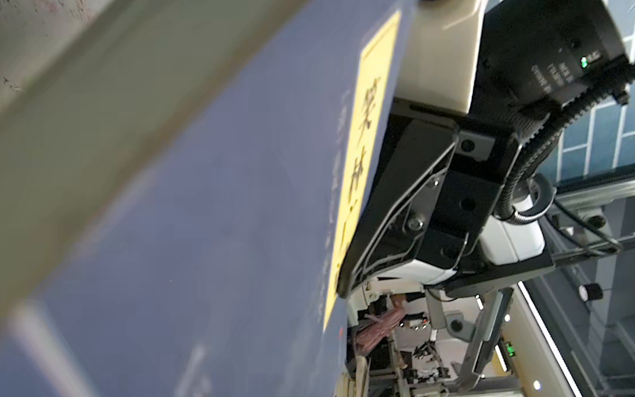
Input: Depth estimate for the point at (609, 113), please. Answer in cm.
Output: About 71.9 cm
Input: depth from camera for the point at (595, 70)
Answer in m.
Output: About 0.217 m
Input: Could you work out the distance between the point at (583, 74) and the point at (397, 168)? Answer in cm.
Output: About 12.0 cm
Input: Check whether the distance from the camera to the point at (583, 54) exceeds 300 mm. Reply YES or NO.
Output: NO
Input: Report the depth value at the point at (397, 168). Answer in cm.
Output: About 16.1 cm
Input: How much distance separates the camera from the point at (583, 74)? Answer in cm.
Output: About 21.9 cm
